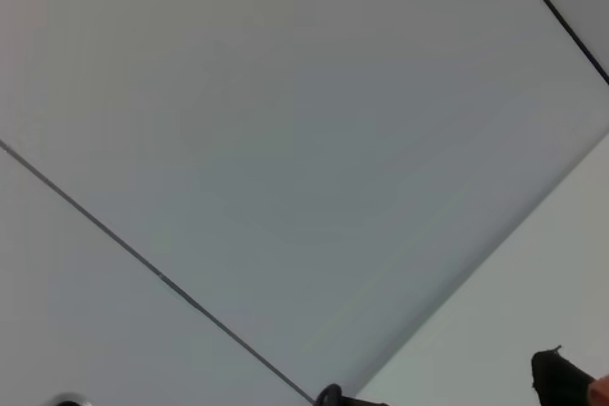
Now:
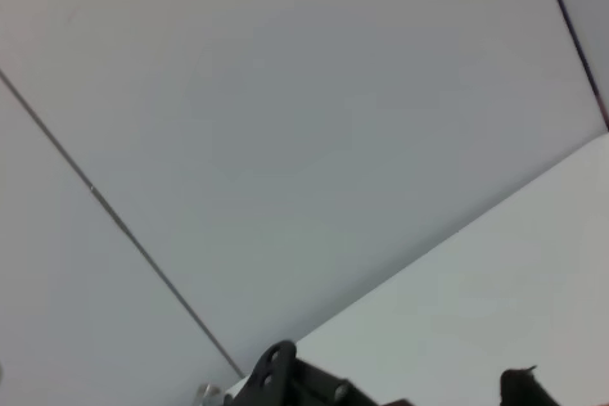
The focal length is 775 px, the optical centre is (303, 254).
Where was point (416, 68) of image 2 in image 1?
[429, 100]
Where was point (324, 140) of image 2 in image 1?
[358, 185]
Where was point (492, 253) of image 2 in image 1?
[541, 255]
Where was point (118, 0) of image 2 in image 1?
[148, 108]
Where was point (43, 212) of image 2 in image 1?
[120, 308]
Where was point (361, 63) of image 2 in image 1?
[376, 108]
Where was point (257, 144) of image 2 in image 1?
[297, 203]
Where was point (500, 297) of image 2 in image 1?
[556, 295]
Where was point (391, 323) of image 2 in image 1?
[458, 341]
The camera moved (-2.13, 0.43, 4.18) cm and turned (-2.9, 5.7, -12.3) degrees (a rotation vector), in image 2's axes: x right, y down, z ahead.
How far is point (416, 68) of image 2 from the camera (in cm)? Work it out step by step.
In image 1: (429, 100)
Lens distortion: small
Without the rotation = (429, 100) rotated by (2.9, -5.7, 12.3) degrees = (386, 84)
Shift in x = 386 − 416 = -30 px
Pixels from centre = 386 − 303 = 83 px
Depth = (focal length × move right − pixels from centre × move ahead) / shift = (775 × (-2.13) − 83 × 4.18) / (-30) = (-1650.75 − 346.94) / (-30) = -1997.69 / (-30) = 66.6 cm
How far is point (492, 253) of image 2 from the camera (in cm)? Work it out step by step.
In image 1: (541, 255)
Lens distortion: small
Without the rotation = (541, 255) rotated by (2.9, -5.7, 12.3) degrees = (458, 258)
Shift in x = 458 − 492 = -34 px
Pixels from centre = 458 − 303 = 155 px
Depth = (focal length × move right − pixels from centre × move ahead) / shift = (775 × (-2.13) − 155 × 4.18) / (-34) = (-1650.75 − 647.9) / (-34) = -2298.65 / (-34) = 67.6 cm
